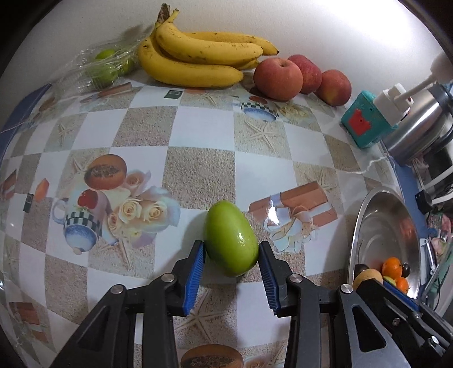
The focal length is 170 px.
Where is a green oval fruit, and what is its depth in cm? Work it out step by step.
Location: (230, 237)
Edges: (211, 206), (246, 271)
Span in the image = √((246 − 211)² + (271 − 206)²) = 74 px
True span ≈ 5.1 cm
Distance = focal length × true span / span in the image = 170 × 5.1 / 74 = 11.7 cm
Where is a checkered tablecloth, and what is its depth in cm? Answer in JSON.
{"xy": [198, 135], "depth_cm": 17.0}
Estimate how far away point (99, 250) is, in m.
0.12
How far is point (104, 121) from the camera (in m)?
0.16
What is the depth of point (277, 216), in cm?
15.6
